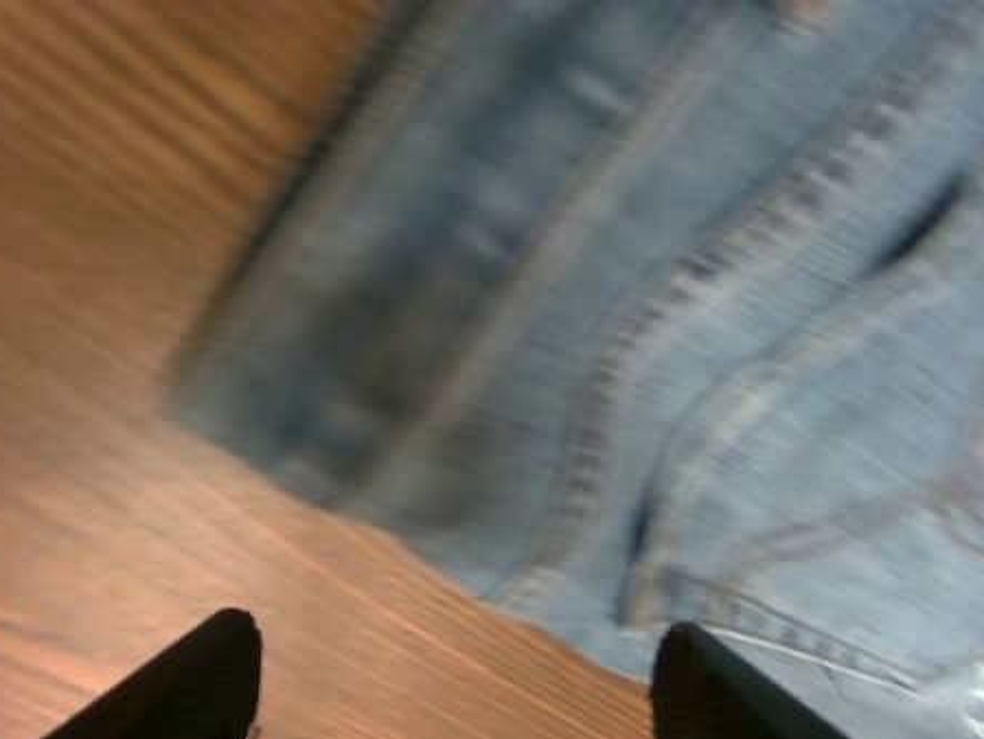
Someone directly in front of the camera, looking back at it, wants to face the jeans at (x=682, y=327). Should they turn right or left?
Left
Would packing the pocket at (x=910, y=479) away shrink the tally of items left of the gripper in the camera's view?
No
